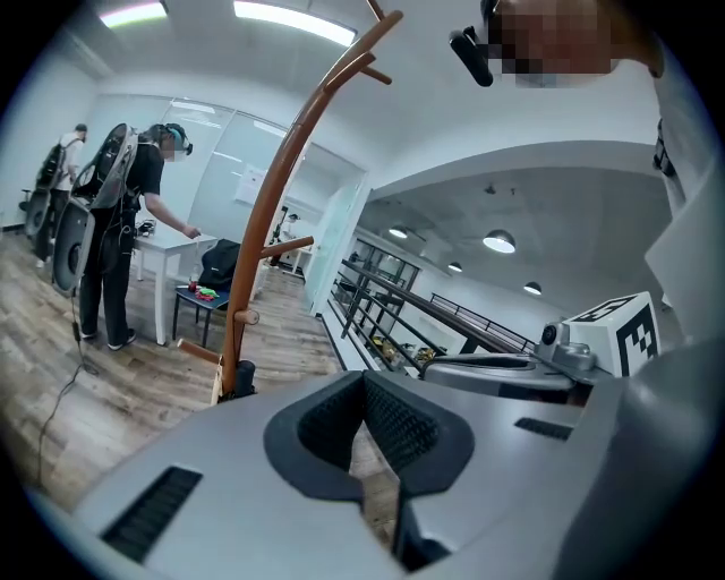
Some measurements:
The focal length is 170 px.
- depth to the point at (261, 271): 242.1 cm
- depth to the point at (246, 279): 23.3 cm
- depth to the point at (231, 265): 129.5 cm
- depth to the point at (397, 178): 202.8 cm
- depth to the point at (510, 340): 491.2 cm
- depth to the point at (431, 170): 150.9 cm
